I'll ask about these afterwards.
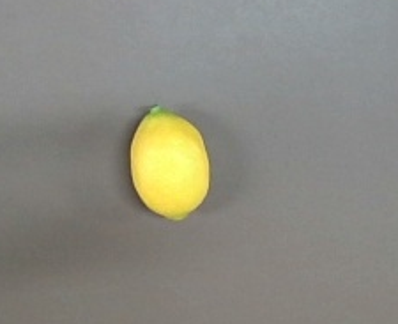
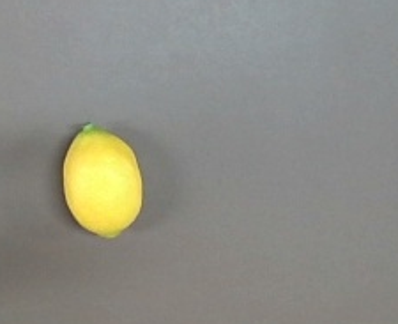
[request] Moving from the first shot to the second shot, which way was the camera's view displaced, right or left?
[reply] right
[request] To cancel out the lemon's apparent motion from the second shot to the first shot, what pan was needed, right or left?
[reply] right
